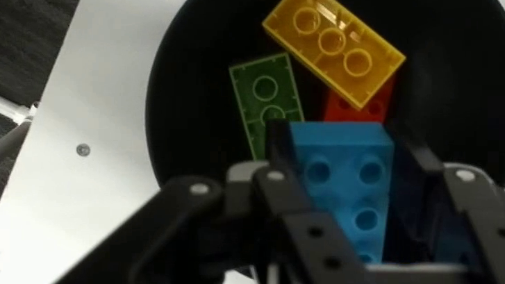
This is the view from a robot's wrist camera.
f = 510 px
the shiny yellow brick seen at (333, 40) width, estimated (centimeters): 3.2
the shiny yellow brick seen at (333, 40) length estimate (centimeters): 6.2
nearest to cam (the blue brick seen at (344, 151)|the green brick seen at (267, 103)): blue brick
